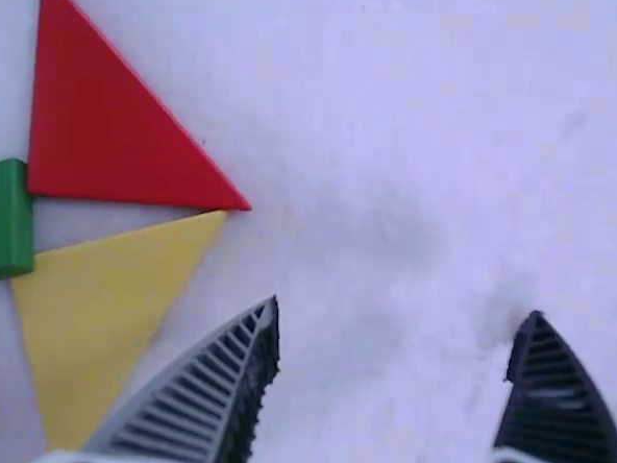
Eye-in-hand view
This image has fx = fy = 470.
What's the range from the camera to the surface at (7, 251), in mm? It's 132 mm away.
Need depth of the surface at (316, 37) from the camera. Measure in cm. It's 14.7 cm away.
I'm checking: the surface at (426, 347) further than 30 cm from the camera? no
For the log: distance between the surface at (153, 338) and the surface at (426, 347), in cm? ~8.5 cm
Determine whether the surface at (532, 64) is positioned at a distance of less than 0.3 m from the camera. yes
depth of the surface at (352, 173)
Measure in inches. It's 5.8 in away.
